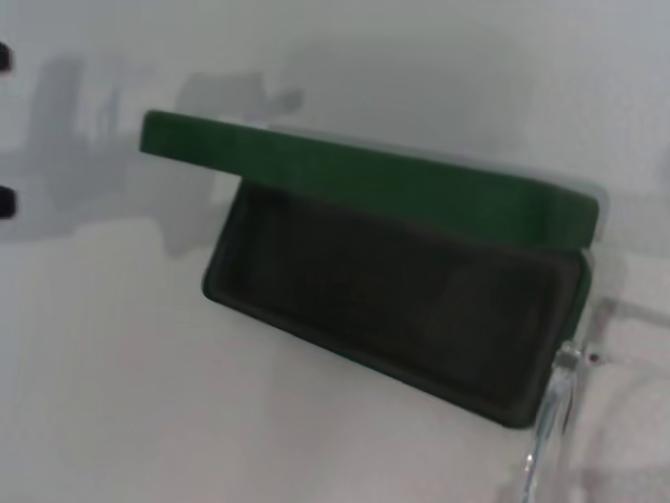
Can you tell how far the surface at (x=329, y=242) is from the camera? 27.0 cm.
What's the depth to the surface at (x=27, y=53)? 44.4 cm from the camera.
Distance between the surface at (x=369, y=313) and the surface at (x=329, y=242) please About 3.7 cm, straight-line.
Which is the more faraway one, the surface at (x=369, y=313) or the surface at (x=95, y=255)? The surface at (x=95, y=255), it's more distant.
What depth does the camera see the surface at (x=304, y=437) at? It's roughly 25.9 cm from the lens.
